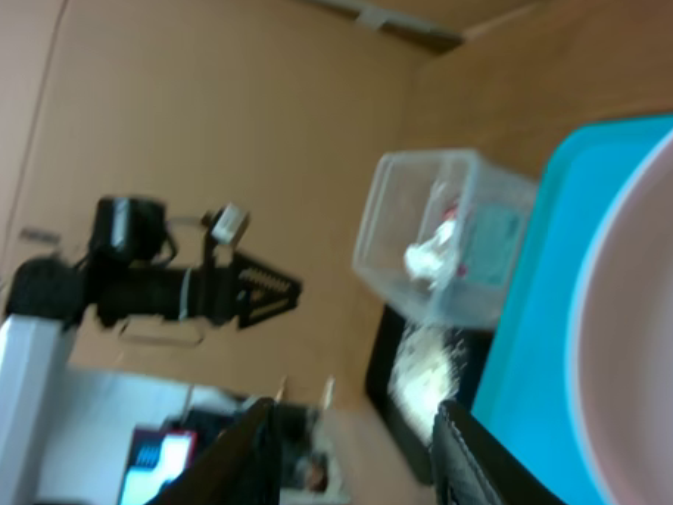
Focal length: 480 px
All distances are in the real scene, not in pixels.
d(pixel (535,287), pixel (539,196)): 92 mm
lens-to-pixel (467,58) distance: 783 mm
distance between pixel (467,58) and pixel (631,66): 394 mm
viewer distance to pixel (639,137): 383 mm
